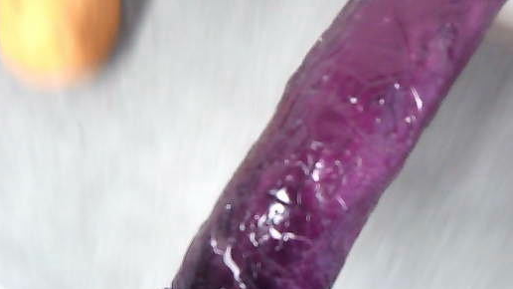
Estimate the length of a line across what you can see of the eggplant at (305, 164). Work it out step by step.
Real span ≈ 3.0 cm
Edge pixels: (259, 137), (375, 205)
Apparent span = √((375 - 259)² + (205 - 137)²) = 134 px
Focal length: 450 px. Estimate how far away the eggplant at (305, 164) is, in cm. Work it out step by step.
Depth = focal length × real span / apparent span = 450 × 3.0 / 134 = 10.1 cm
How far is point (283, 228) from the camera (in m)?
0.094
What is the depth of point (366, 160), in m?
0.094
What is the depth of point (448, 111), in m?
0.235
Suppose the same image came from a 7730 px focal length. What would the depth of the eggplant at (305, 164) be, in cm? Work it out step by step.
Depth = focal length × real span / apparent span = 7730 × 3.0 / 134 = 173.1 cm
